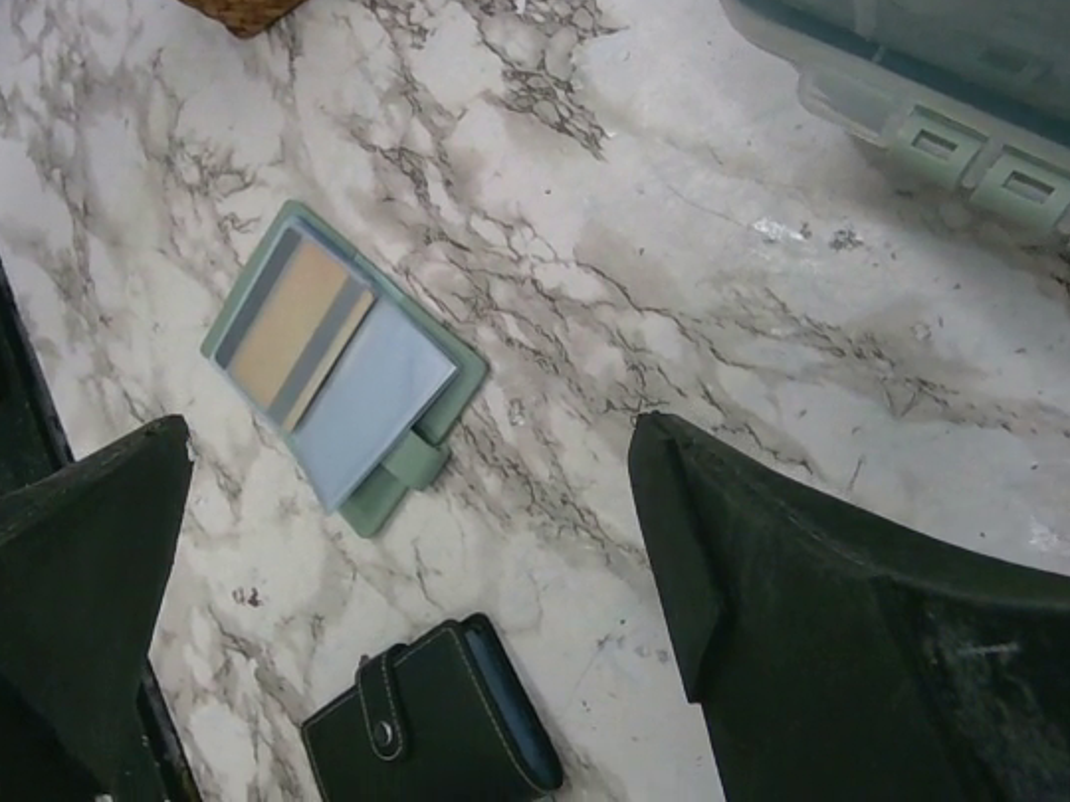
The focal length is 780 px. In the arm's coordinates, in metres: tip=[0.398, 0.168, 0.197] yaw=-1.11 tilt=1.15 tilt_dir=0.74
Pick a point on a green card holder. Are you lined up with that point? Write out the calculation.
Green card holder: pixel (413, 464)
Where the gripper would land if lowered straight down: (678, 459)
Error right in the picture ≈ -0.115 m
Error up in the picture ≈ 0.001 m
Picture right, in the arm's axes = (cos(yaw), sin(yaw)) = (cos(-1.11), sin(-1.11)) = (0.445, -0.896)
Picture up, in the arm's axes = (-sin(yaw), cos(yaw)) = (0.896, 0.445)
Move = error right · picture right + error up · picture up = -0.115 · (0.445, -0.896) + 0.001 · (0.896, 0.445) = (-0.050, 0.103) m
New position = tip + move = (0.398, 0.168) + (-0.050, 0.103) = (0.348, 0.271) m
Distance to move = √((-0.050)² + 0.103²) = 0.114 m
Lined up (within 0.02 m)? 0.114 ≥ 0.02, so no
